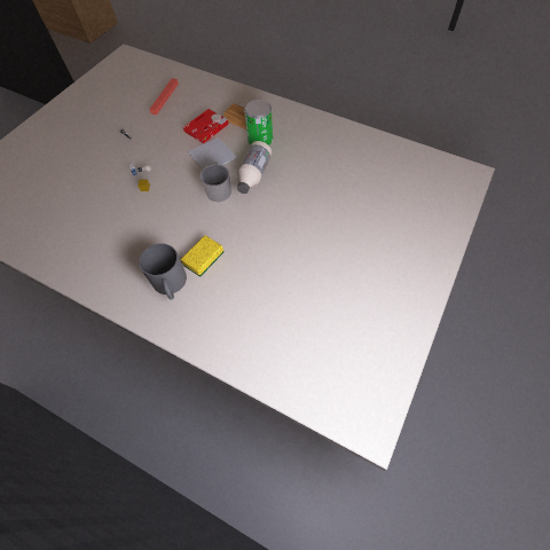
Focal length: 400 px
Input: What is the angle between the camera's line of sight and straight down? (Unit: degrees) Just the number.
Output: 30
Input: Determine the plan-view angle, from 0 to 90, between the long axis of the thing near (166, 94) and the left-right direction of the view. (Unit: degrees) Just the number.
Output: 73
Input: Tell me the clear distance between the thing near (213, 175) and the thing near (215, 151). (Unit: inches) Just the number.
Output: 1.3
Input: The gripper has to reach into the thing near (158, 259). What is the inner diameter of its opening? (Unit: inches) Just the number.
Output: 3.0
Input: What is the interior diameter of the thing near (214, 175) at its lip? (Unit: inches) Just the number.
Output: 2.7
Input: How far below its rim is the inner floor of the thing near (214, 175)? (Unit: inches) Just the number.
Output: 2.3
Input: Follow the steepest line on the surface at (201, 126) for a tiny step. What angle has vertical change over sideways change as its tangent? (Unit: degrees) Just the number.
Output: 1
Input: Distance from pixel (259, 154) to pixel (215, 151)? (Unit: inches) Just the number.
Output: 6.2
